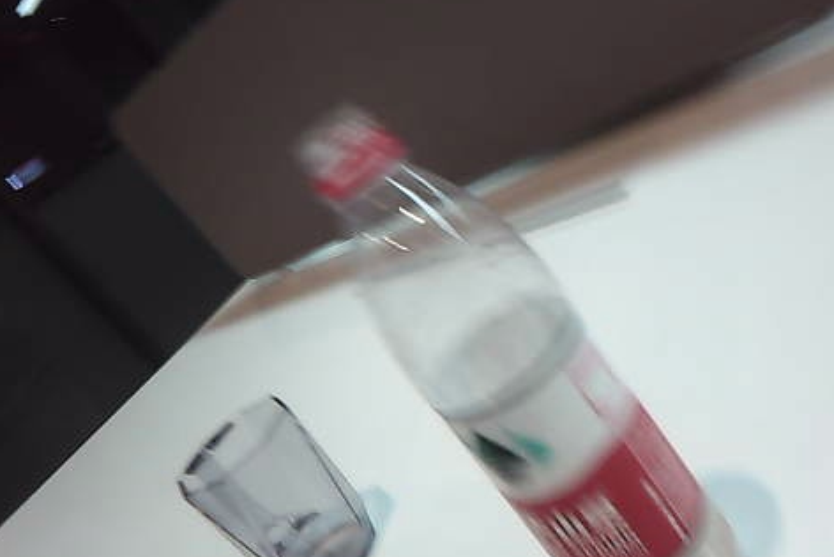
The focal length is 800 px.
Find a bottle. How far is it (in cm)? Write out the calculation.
Pixel: (546, 441)
Edge pixels: (447, 425), (585, 329)
Size in pixels = √((585 − 447)² + (425 − 329)²) = 168 px
Real size ≈ 5.8 cm
Depth = focal length × real size / size in pixels = 800 × 5.8 / 168 = 27.6 cm
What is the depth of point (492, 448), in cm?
27.7
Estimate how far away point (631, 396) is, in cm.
28.9
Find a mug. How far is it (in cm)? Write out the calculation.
Pixel: (283, 497)
Edge pixels: (240, 547), (329, 459)
Size in pixels = √((329 − 240)² + (547 − 459)²) = 125 px
Real size ≈ 7.2 cm
Depth = focal length × real size / size in pixels = 800 × 7.2 / 125 = 46.1 cm
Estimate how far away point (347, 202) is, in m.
0.27
